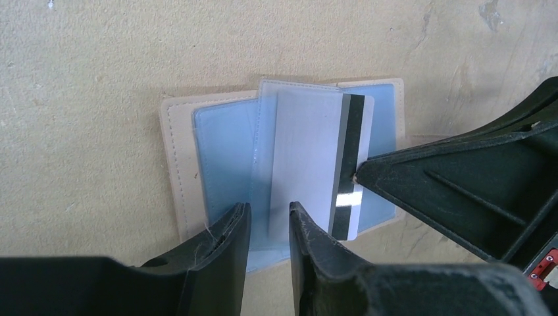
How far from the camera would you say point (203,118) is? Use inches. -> around 5.5 in
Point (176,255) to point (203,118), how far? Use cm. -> around 7.9 cm
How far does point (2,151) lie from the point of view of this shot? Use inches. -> around 4.3 in
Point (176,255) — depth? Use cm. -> around 7.8 cm
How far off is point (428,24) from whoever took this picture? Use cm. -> around 20.4 cm
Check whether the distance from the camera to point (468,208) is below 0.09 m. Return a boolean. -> false
